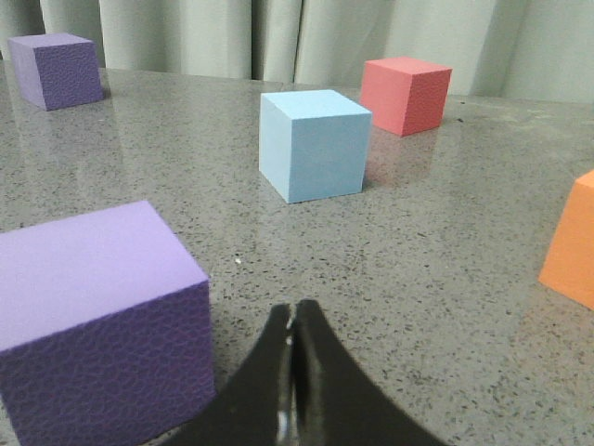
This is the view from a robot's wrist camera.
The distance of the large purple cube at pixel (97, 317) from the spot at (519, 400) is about 159 mm.
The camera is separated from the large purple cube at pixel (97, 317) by 129 mm.
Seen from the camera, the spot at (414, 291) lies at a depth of 237 mm.
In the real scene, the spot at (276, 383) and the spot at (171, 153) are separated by 324 mm, point to point.
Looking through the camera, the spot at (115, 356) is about 137 mm away.
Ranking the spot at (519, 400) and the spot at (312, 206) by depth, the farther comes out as the spot at (312, 206).
